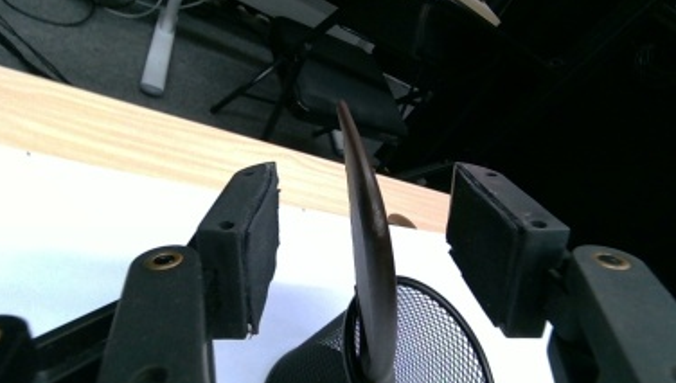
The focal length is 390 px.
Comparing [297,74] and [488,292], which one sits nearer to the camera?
[488,292]

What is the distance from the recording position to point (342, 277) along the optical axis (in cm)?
32.3

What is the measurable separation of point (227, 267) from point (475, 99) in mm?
1346

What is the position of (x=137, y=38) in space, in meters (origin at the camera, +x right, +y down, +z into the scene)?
(-0.718, -0.548, 1.396)

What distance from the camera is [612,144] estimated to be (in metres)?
1.096

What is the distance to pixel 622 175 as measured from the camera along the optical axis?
42.00 inches

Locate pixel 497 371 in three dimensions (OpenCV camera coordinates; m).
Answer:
(0.145, 0.163, 0.351)

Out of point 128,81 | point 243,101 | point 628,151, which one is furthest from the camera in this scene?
point 243,101

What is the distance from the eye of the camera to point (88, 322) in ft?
0.212

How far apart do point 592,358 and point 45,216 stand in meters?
0.269

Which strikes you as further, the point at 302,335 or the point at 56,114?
the point at 56,114

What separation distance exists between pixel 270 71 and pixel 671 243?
1110mm

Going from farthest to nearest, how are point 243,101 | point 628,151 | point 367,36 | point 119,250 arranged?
point 243,101 → point 628,151 → point 367,36 → point 119,250

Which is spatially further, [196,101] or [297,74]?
[196,101]

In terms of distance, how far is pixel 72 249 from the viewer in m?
0.224

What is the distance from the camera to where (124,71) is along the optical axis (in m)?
1.267

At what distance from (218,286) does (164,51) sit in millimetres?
1511

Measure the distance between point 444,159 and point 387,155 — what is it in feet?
0.722

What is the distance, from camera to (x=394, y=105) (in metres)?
1.154

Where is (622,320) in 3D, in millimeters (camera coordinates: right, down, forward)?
(42, 19, 57)

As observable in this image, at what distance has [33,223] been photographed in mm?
221

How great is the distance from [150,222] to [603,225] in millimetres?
1204

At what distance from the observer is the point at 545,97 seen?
3.853 feet
